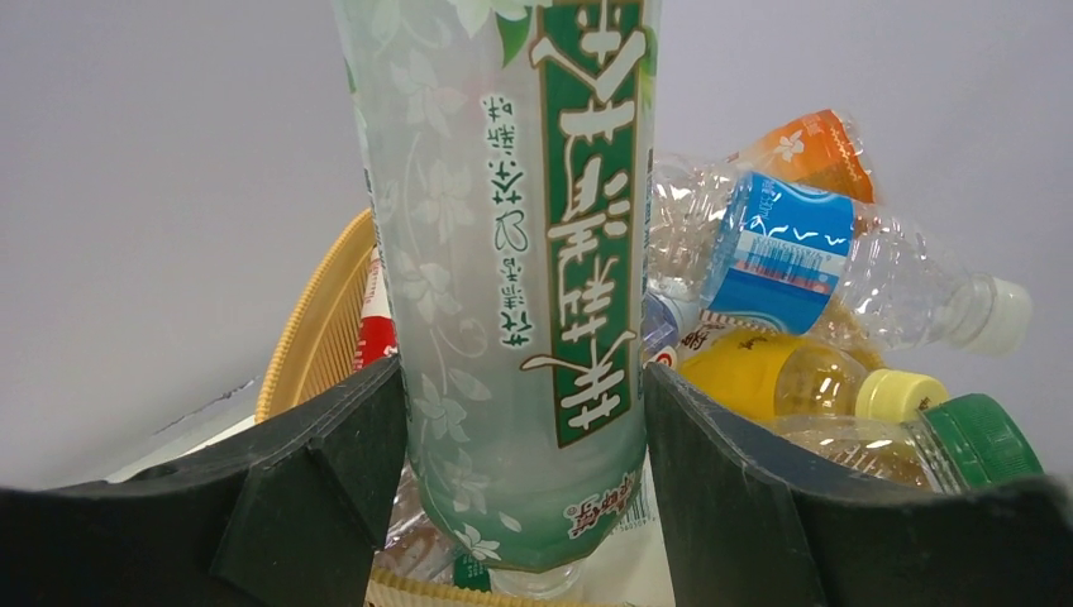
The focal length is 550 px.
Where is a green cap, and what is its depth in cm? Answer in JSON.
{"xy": [977, 433], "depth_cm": 15.3}
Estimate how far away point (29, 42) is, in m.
0.323
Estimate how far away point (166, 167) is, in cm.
41.3
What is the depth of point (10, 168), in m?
0.344
